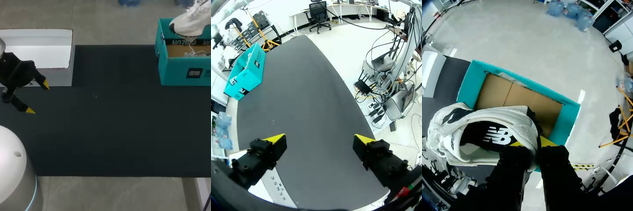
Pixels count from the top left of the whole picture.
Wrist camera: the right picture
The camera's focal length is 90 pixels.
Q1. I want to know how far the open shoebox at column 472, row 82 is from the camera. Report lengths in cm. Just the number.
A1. 31.9

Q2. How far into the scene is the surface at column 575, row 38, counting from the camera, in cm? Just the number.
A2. 120.3

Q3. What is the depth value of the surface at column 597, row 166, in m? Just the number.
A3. 1.284

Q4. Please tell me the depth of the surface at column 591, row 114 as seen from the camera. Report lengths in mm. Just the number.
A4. 1247

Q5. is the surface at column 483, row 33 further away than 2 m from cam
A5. Nope.

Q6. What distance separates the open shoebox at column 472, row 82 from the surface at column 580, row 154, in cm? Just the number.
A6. 173.8

